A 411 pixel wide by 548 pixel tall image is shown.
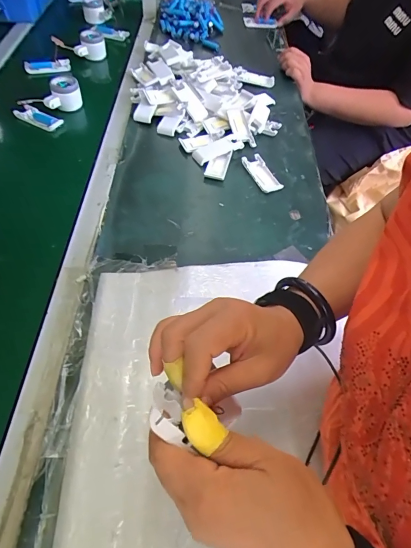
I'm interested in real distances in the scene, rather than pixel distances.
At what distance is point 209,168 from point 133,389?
45.1cm

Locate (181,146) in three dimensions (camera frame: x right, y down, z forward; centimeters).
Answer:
(-4.9, -26.5, 74.4)

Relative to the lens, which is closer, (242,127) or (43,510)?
(43,510)

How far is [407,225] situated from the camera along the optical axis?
0.803 feet

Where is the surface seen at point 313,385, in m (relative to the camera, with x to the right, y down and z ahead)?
(0.135, 0.139, 0.447)

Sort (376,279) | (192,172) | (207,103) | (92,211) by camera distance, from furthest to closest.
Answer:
(207,103), (192,172), (92,211), (376,279)

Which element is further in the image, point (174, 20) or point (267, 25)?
point (267, 25)

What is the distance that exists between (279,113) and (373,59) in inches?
15.81

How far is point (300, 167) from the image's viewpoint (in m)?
0.726

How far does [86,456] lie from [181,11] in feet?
3.869

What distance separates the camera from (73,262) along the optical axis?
55.3cm

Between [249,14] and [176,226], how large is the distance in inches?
38.41

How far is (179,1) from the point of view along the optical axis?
1.088m

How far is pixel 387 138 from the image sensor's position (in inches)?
42.87

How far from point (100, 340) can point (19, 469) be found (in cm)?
16.4

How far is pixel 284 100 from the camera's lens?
0.895 m

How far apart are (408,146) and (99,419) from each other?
3.865ft

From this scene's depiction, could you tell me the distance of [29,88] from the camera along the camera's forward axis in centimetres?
91.0

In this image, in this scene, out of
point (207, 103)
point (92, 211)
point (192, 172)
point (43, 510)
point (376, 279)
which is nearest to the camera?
point (376, 279)

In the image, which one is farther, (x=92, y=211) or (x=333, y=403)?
(x=92, y=211)

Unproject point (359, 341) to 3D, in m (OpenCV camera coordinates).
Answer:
(0.113, 0.050, 0.262)

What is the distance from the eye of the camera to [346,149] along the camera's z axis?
1069 mm

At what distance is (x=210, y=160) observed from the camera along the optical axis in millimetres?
716
